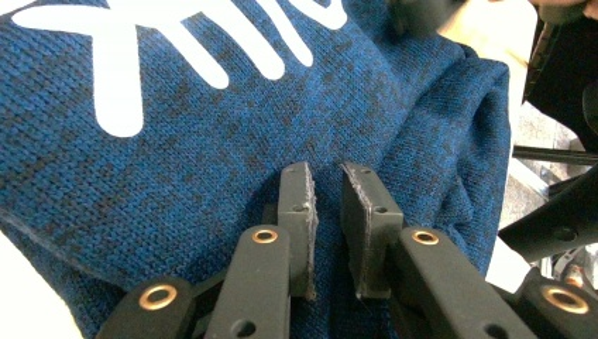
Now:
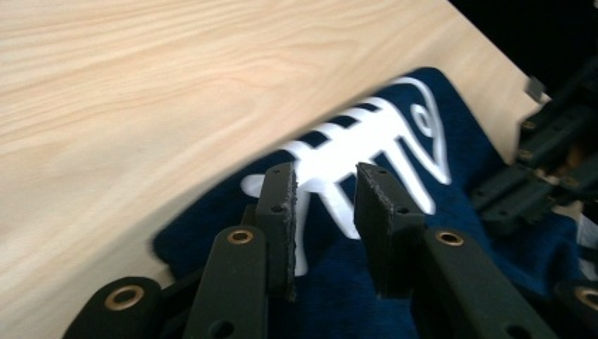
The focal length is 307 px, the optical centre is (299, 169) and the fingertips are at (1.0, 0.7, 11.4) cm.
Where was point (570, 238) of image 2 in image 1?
[501, 86]
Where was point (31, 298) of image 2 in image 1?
out of view
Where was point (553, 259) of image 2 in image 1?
[480, 104]
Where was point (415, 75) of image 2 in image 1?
out of view
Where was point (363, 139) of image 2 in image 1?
out of view
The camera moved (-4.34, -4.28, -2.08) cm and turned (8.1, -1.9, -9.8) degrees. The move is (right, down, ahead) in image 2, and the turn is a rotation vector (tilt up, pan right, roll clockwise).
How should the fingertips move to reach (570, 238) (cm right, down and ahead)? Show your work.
Match in image 1: (501, 86)
Lens distortion: small
With the camera's turn undone = (501, 86) rotated by (-8.1, 1.9, 9.8) degrees = (519, 166)
Shift in y = 166 - 238 = -72 px
Pixels from centre = 166 - 169 = -3 px
Depth = (focal length * move down - pixels from centre * move ahead) / shift = (307 * (-4.28) - (-3) * (-2.08)) / (-72) = (-1313.96 - 6.24) / (-72) = -1320.2 / (-72) = 18.3 cm
Right of the camera = (x - centre x) * depth / focal length = (570 - 299) * 18.3 / 307 = 16.2 cm
Down from the camera = (y - centre y) * depth / focal length = (238 - 169) * 18.3 / 307 = 4.1 cm
Offset = (right, down, depth) - fingertips = (16.2, 4.1, 18.3) - (1.0, 0.7, 11.4) = (15.2, 3.4, 6.9) cm
Between the fingers? no
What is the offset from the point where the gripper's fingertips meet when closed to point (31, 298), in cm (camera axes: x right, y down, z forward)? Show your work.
Match in image 1: out of view, so can't triangulate
Estimated depth: about 10.1 cm
Right of the camera = (x - centre x) * depth / focal length = (31 - 299) * 10.1 / 307 = -8.8 cm
Down from the camera = (y - centre y) * depth / focal length = (298 - 169) * 10.1 / 307 = 4.2 cm
Offset = (right, down, depth) - fingertips = (-8.8, 4.2, 10.1) - (1.0, 0.7, 11.4) = (-9.8, 3.5, -1.3) cm
Between the fingers? no
